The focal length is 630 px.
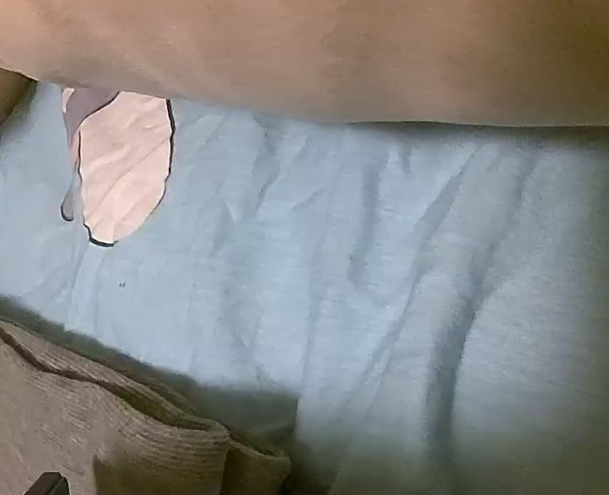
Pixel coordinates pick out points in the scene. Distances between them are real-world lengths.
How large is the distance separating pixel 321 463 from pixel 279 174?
0.081m

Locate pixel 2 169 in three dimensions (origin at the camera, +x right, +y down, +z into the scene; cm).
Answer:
(-16.8, -4.8, 32.6)

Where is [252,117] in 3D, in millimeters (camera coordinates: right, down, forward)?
(-15, -41, 195)

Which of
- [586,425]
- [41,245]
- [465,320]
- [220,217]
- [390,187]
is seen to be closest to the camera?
[586,425]

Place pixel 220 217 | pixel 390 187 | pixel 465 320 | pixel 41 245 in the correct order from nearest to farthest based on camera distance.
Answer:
pixel 465 320 < pixel 390 187 < pixel 220 217 < pixel 41 245

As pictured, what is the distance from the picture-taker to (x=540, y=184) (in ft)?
0.422

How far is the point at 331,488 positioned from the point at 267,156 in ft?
0.317

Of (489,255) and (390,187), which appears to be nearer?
(489,255)

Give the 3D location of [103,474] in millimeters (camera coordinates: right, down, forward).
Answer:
(-56, 64, 163)

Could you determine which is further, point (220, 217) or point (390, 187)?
point (220, 217)

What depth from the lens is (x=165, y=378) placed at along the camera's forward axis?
180 millimetres

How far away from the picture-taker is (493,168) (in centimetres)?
13.6

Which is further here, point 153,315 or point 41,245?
point 41,245

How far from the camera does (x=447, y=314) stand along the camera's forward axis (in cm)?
13.1

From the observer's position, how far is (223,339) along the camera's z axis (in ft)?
0.555

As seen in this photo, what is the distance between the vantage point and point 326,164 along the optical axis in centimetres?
16.9

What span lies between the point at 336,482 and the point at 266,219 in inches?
2.97

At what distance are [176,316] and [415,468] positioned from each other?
9.1cm

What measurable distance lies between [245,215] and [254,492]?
3.13 inches

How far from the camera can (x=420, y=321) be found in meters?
0.134

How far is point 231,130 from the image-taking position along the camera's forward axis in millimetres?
198

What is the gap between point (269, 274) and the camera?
16.7 centimetres

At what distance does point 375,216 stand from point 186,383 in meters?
0.072
